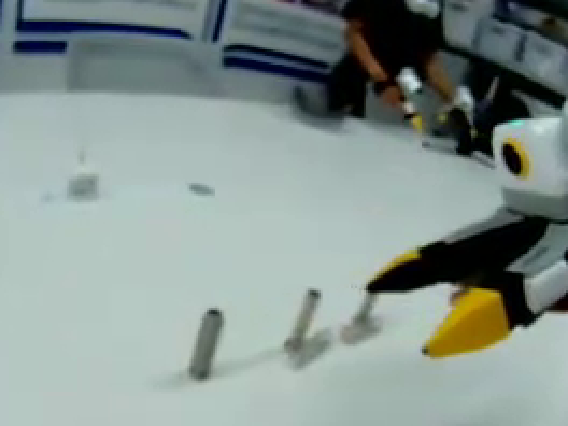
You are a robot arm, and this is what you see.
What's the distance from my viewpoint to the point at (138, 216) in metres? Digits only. 0.51
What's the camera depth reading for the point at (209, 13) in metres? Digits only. 2.22
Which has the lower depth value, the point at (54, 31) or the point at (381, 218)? point at (381, 218)
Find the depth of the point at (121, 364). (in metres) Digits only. 0.30
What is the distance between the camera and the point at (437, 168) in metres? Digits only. 1.23
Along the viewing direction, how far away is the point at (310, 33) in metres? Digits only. 2.63
